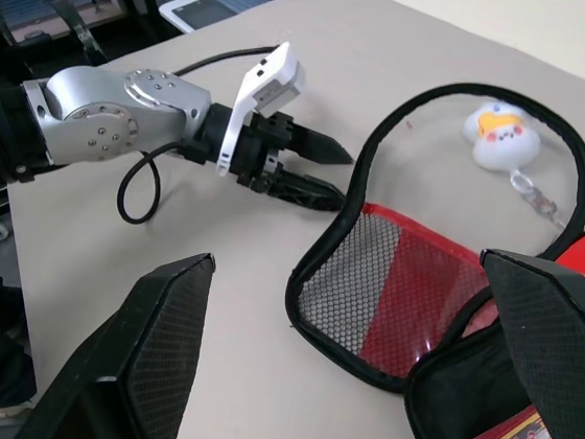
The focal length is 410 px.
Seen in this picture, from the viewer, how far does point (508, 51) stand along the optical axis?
0.496m

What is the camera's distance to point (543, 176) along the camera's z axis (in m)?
0.347

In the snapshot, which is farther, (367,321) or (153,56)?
(153,56)

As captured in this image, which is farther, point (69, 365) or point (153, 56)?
point (153, 56)

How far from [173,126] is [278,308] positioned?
16.1cm

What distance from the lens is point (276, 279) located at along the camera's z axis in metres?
0.322

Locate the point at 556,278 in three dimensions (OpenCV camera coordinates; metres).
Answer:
(0.049, 0.011, 0.075)

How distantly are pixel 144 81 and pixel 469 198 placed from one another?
10.88 inches

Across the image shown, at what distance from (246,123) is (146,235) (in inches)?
5.44

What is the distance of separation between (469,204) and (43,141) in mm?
326

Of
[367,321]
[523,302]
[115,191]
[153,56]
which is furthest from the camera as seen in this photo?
[153,56]

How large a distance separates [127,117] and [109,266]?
0.132 m

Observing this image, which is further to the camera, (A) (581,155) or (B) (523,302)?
(A) (581,155)

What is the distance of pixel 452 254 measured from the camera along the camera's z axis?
0.300 meters

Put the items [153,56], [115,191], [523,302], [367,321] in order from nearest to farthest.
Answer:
1. [523,302]
2. [367,321]
3. [115,191]
4. [153,56]

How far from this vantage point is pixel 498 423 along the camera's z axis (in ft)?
0.748

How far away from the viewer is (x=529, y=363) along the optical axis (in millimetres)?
82

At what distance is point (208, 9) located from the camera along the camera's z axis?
1.008 meters

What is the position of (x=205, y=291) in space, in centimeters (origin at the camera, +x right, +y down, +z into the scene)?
(-2.1, 1.7, 9.8)

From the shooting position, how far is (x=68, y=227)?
38.9 cm

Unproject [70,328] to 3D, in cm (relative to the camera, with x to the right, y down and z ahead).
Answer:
(-17.3, 8.5, 32.2)

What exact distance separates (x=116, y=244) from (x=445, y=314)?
11.05 inches

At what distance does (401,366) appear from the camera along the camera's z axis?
0.862ft
